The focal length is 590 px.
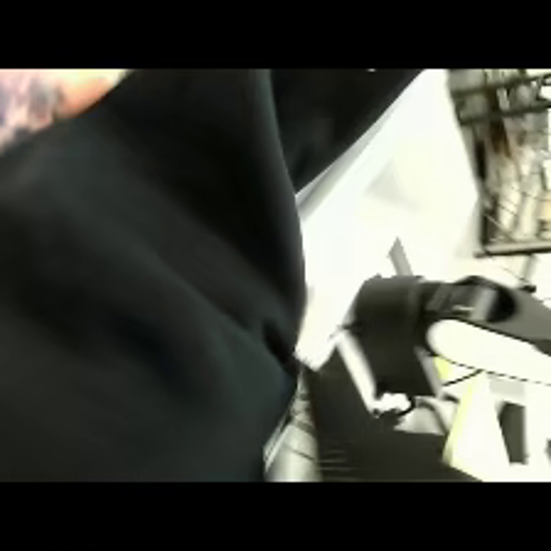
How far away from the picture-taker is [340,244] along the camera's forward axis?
0.702m

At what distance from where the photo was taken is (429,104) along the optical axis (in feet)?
3.147

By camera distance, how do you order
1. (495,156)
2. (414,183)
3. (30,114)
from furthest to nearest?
(495,156) → (414,183) → (30,114)

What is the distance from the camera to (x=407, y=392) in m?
0.676

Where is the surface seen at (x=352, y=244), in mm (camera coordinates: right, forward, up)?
(118, 726, 49)

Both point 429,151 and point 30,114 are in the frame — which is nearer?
point 30,114

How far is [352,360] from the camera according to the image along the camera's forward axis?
2.149 ft

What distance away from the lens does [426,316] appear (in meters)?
0.616

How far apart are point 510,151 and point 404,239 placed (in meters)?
3.507

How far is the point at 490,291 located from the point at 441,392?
0.428 ft

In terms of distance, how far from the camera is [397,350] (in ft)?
2.112

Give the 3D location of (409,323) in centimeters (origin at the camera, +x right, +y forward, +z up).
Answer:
(16.1, 62.3, -4.1)

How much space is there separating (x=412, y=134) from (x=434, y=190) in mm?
110

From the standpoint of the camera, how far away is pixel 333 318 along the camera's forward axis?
2.064ft

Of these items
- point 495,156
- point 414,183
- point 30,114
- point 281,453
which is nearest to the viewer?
point 30,114

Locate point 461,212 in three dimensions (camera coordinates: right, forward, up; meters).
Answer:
(0.366, 1.058, 0.129)

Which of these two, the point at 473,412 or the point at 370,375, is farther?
the point at 473,412

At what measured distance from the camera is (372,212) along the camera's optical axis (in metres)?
0.776

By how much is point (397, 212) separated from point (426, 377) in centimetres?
28.0

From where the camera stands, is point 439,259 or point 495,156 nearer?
point 439,259

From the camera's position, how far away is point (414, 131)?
2.974 feet

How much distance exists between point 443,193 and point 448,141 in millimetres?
102

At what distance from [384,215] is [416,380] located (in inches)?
9.82
